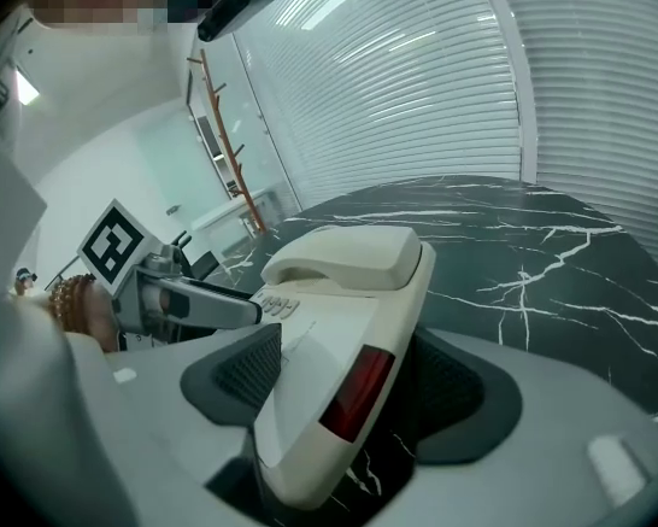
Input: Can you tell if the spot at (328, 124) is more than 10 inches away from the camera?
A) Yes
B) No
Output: A) Yes
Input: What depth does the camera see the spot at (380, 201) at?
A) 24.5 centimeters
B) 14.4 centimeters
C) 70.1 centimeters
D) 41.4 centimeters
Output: D) 41.4 centimeters
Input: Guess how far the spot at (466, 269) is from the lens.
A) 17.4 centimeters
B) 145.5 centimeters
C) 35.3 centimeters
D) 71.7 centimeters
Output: A) 17.4 centimeters
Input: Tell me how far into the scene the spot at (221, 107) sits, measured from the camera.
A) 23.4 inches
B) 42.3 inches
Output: B) 42.3 inches
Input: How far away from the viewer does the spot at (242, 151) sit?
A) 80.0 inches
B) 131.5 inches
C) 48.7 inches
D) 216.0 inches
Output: C) 48.7 inches
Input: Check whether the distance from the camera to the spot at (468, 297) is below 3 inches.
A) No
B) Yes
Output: A) No
